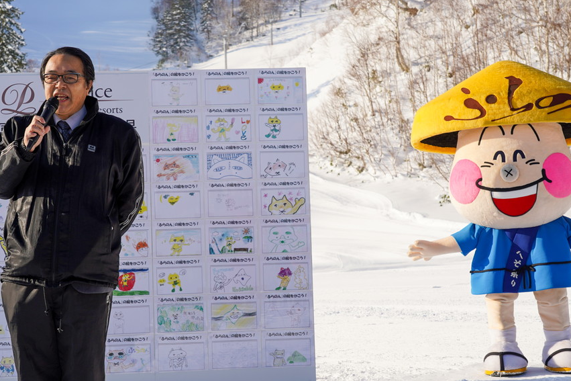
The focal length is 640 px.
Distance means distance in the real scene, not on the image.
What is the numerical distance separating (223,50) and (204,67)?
9.36 metres

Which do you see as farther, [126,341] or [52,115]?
[126,341]

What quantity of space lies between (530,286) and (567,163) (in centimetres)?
81

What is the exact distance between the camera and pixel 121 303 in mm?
3878

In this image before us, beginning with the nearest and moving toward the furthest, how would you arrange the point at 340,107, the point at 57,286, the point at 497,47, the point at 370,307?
the point at 57,286, the point at 370,307, the point at 497,47, the point at 340,107

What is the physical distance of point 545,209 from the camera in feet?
13.1

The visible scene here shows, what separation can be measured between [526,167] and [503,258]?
59cm

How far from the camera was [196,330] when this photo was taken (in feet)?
12.8

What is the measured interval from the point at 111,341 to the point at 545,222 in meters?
2.80

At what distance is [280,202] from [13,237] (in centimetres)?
191

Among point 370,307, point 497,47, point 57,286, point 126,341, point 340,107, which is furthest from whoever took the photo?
point 340,107

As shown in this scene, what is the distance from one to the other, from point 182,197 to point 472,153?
187 centimetres

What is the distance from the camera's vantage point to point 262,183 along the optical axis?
13.0ft

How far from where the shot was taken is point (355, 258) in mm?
10025

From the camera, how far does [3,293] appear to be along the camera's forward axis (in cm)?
238

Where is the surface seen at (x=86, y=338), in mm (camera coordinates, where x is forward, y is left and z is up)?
(2316, 725, -536)

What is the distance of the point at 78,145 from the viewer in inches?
93.5

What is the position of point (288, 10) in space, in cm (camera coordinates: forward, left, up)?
(6041, -31, 1719)

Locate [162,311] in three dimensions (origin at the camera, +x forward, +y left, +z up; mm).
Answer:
(3898, 756, -737)

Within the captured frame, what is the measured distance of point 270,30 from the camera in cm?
5137

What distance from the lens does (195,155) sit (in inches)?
155

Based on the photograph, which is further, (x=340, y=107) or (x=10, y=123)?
(x=340, y=107)

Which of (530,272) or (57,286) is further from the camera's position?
(530,272)
